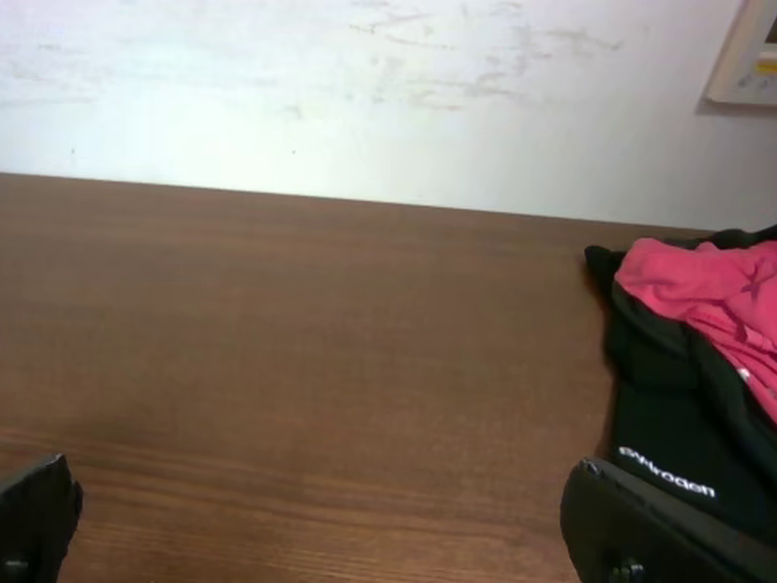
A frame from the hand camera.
In the left-right direction, the black garment @ (685, 447) is displaced from the claw by 0.221 m to the right.
Only counting the approach direction, the black garment @ (685, 447) is forward of the fingertip plane by 0.177 m.
